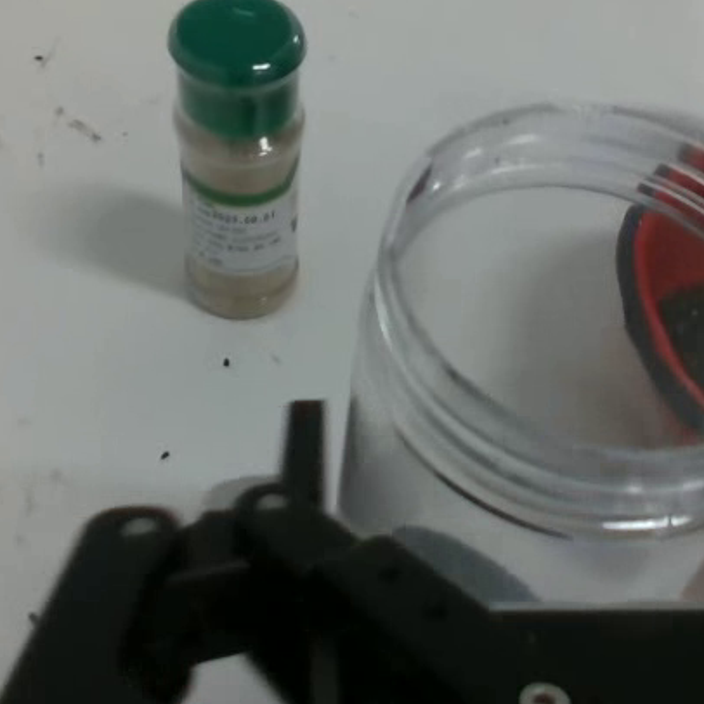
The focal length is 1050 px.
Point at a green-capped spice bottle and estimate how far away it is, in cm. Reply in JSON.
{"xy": [238, 151], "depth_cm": 29.1}
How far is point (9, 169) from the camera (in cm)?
38.1
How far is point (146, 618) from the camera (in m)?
0.124
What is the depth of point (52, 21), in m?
0.431
